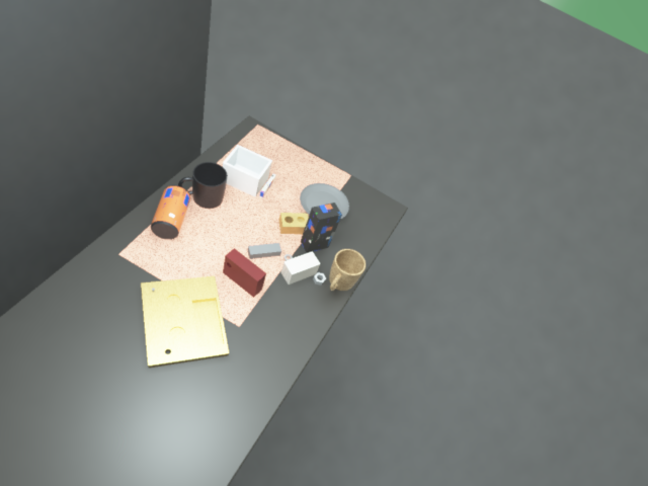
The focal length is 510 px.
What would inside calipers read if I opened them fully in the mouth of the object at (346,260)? About 69 millimeters.
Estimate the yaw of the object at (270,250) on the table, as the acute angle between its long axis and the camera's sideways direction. About 17 degrees.
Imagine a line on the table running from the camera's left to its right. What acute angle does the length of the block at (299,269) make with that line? About 32 degrees.
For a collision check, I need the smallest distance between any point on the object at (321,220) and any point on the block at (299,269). About 26 millimeters.
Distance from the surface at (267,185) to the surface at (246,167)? About 94 millimeters.
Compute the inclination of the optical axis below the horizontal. About 50 degrees.
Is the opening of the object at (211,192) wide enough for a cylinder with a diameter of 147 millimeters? Nope.
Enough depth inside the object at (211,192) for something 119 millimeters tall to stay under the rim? Nope.
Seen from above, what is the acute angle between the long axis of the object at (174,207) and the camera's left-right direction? About 85 degrees.
